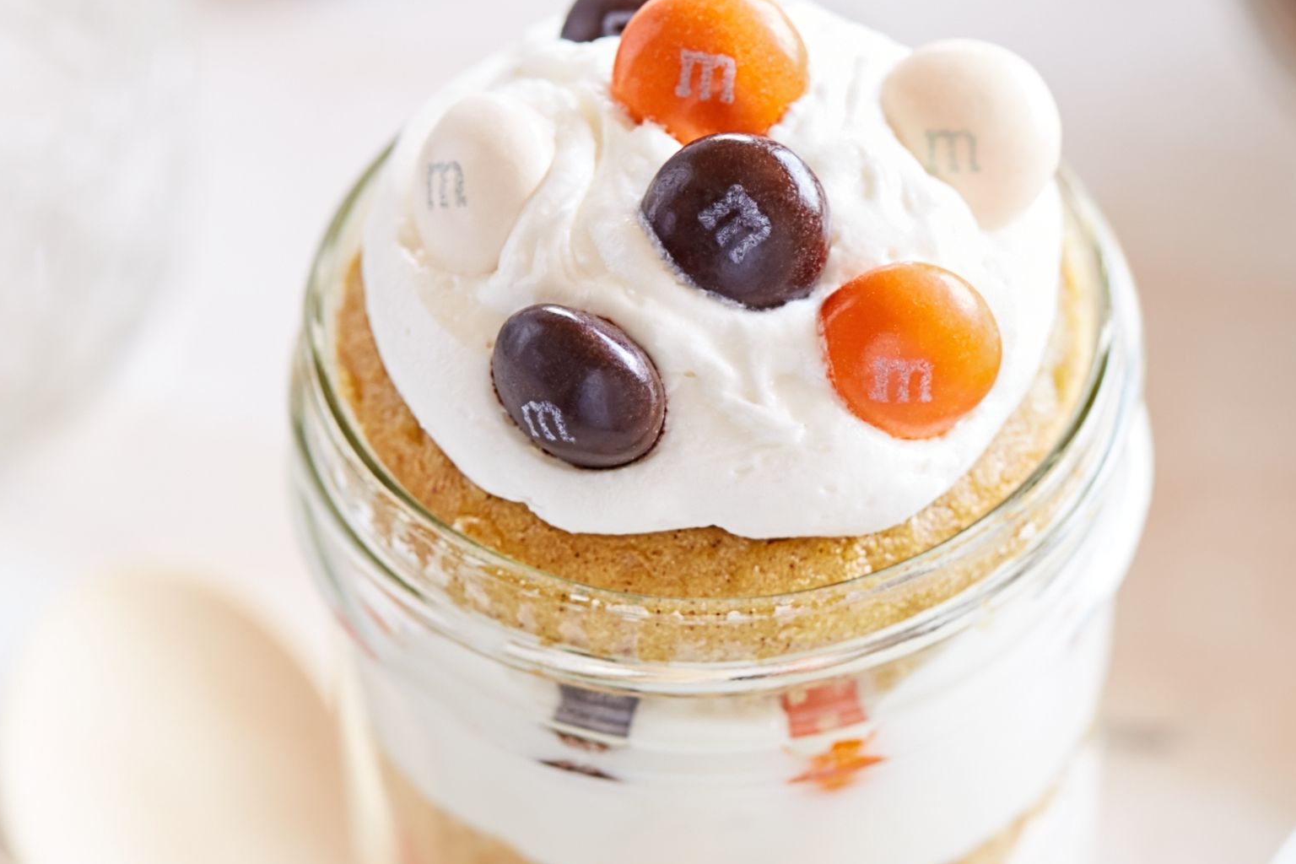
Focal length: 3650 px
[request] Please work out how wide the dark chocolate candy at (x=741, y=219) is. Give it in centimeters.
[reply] I'd estimate 1.4 centimeters.
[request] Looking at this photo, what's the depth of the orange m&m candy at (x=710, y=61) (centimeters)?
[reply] 28.7 centimeters from the camera.
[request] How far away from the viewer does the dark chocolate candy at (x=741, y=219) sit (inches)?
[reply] 11.0 inches, roughly.
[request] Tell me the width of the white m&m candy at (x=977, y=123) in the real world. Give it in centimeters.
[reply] roughly 1.5 centimeters
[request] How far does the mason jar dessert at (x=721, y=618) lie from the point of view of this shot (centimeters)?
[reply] Roughly 28.4 centimeters from the viewpoint.
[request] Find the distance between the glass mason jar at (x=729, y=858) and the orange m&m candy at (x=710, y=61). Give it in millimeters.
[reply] It comes to 66 millimeters.
